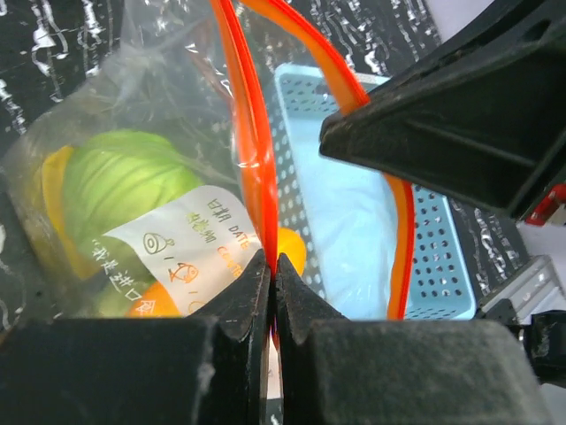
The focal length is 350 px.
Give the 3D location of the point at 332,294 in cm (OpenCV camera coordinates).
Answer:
(6.3, 9.1, 39.7)

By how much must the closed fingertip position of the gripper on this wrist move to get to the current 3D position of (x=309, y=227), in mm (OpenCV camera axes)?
(30, -8, 157)

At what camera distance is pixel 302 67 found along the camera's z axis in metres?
0.35

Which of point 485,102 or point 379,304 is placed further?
point 379,304

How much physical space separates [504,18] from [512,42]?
2.1 centimetres

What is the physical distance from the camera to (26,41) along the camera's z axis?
30.2 centimetres

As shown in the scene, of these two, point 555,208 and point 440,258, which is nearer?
point 555,208

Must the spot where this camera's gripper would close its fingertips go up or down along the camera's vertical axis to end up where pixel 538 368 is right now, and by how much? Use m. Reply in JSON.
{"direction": "down", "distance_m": 0.173}

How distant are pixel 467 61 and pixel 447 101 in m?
0.01

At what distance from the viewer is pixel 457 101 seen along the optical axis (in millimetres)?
123

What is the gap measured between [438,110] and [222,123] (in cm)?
28.6

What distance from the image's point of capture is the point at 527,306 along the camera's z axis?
60.8 centimetres

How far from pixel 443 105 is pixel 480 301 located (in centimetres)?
52.6

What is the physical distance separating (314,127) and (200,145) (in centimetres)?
15.7

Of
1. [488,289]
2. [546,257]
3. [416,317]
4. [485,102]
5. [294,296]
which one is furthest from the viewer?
[546,257]

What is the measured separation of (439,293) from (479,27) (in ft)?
1.15

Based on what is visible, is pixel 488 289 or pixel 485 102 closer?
pixel 485 102

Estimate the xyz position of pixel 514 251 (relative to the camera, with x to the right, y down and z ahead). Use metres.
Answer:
(0.438, 0.066, 0.632)

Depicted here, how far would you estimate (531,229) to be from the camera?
0.69 meters

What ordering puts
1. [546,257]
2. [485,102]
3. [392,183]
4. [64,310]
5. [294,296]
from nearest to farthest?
[294,296] < [485,102] < [392,183] < [64,310] < [546,257]

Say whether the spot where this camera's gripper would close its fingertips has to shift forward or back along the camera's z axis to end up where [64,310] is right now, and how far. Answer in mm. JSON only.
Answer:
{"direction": "forward", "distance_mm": 121}

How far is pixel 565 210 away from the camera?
0.406 ft

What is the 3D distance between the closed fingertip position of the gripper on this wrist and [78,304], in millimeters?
200

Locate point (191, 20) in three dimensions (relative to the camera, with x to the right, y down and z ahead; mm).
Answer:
(-96, -218, 387)

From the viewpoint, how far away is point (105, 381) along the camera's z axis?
0.097ft

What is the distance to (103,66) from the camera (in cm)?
33.0

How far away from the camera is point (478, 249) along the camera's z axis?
0.57 m
